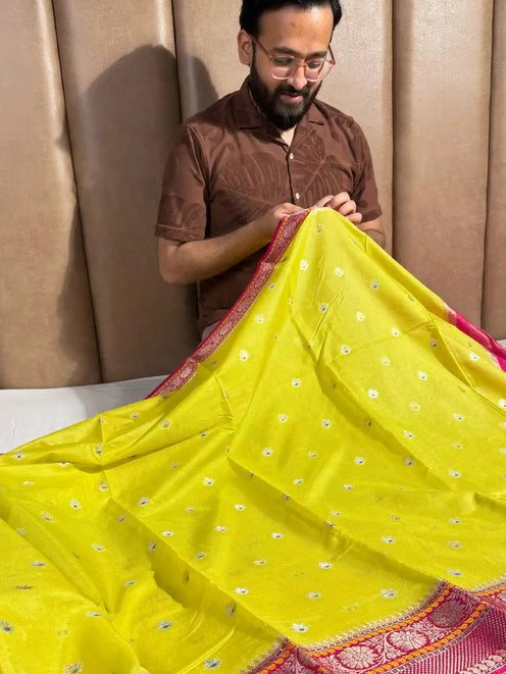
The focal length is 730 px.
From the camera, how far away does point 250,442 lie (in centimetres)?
118

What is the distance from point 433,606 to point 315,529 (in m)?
0.21

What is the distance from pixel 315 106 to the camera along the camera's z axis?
1.70 metres

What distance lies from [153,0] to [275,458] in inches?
42.1

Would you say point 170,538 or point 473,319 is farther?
point 473,319

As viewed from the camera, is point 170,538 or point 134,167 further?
point 134,167

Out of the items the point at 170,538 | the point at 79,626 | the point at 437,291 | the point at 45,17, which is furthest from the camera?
the point at 437,291

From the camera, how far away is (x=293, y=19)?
148cm

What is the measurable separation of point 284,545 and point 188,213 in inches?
32.3

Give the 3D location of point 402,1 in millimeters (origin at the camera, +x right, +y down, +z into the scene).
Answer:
(352, -787, 1784)

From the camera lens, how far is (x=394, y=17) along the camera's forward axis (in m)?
1.80

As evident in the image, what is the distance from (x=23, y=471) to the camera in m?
1.06

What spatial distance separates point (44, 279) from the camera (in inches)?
65.9

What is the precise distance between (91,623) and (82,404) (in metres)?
0.90

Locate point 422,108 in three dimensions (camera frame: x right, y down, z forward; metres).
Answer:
(0.41, -0.55, 1.82)

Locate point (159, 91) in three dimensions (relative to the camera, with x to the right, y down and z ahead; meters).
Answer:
(-0.21, -0.55, 1.68)

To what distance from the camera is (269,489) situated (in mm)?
1045

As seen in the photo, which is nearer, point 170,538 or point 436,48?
point 170,538

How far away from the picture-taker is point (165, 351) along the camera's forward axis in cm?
177

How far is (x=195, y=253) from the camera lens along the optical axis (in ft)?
4.91

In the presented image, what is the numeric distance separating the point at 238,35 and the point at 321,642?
1.32 metres

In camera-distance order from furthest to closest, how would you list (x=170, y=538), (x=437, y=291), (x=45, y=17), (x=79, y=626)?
1. (x=437, y=291)
2. (x=45, y=17)
3. (x=170, y=538)
4. (x=79, y=626)

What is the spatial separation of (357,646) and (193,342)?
114 centimetres
